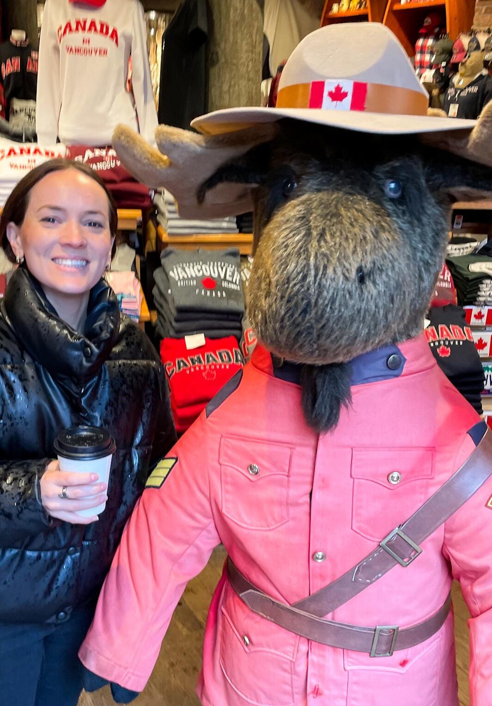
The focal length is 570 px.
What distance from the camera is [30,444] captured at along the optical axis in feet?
3.12

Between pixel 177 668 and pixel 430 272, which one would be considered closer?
pixel 430 272

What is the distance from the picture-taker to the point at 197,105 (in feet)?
8.71

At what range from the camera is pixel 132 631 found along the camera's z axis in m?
0.95

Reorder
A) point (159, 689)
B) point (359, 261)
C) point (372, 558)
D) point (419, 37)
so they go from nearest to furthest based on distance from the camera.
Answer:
point (359, 261), point (372, 558), point (159, 689), point (419, 37)

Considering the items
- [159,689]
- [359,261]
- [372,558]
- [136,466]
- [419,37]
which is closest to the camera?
[359,261]

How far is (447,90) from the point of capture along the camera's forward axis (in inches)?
111

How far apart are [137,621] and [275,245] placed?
2.17ft

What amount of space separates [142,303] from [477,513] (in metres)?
1.76

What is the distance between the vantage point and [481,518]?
78cm

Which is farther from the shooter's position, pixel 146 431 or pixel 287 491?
pixel 146 431

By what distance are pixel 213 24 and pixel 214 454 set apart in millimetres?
2286

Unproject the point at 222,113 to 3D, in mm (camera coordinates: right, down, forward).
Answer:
(-31, -321, 765)

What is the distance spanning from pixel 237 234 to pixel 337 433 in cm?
187

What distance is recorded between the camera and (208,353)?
229cm

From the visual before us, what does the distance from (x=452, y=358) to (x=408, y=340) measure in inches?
60.3

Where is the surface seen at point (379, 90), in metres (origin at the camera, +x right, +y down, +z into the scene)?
(0.18, -0.34, 0.75)

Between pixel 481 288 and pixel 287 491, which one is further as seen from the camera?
pixel 481 288

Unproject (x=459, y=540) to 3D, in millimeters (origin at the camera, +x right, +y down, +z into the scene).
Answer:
(299, 262, 798)

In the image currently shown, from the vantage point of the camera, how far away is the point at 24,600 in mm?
948

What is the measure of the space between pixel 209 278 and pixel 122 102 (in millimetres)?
963

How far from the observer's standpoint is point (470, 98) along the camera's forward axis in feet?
8.75

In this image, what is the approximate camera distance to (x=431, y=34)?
326cm
